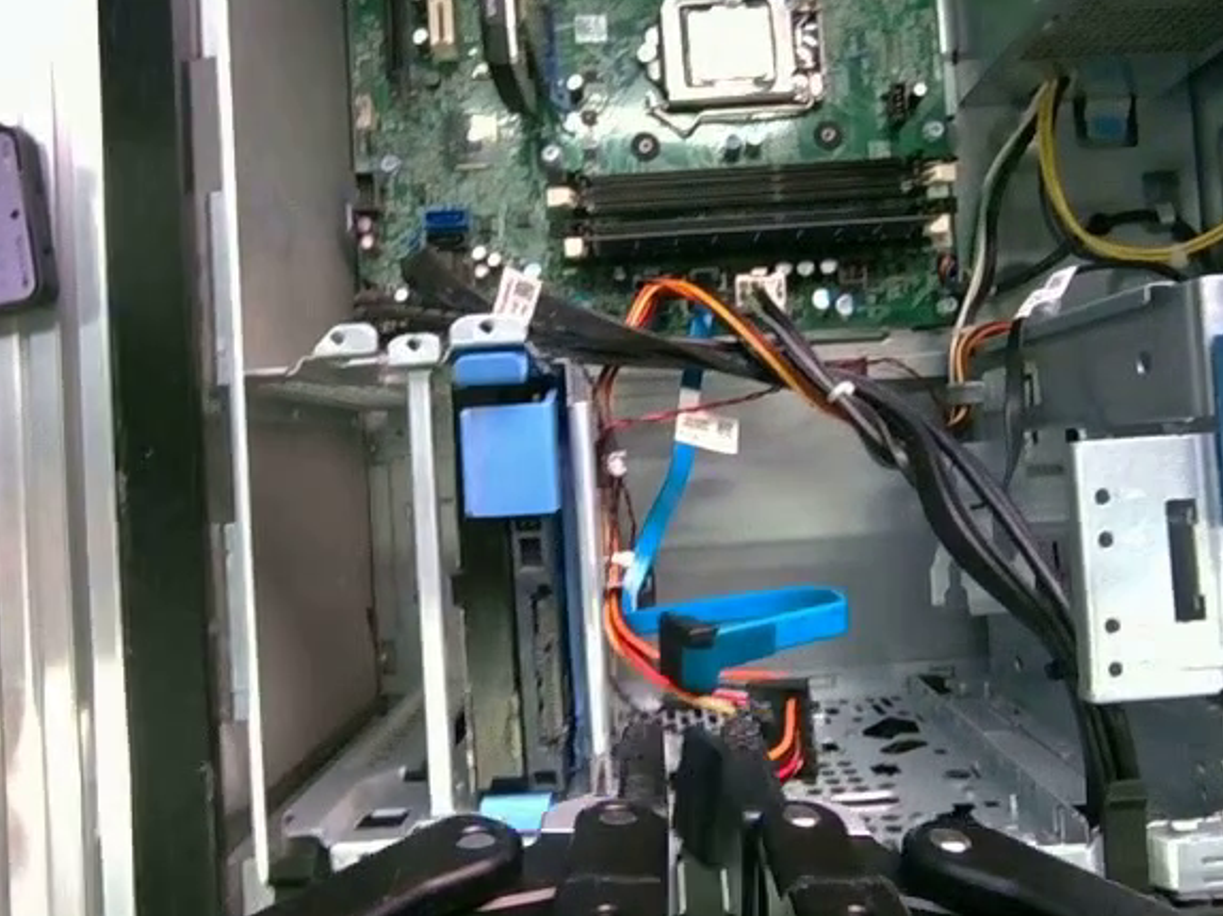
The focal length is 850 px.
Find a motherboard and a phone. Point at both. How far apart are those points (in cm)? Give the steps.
Motherboard: at (612, 99), depth ≈ 34.5 cm
Phone: at (7, 222), depth ≈ 34.9 cm
Gap in the image plane ≈ 25.8 cm
Depth gap = 34.9 − 34.5 = 0.4 cm
Total distance = √(gap in the image plane² + depth gap²) = √(25.8² + 0.4²) = 25.8 cm
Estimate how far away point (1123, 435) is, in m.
0.232
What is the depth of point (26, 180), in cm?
35.0
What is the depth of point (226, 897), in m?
0.185
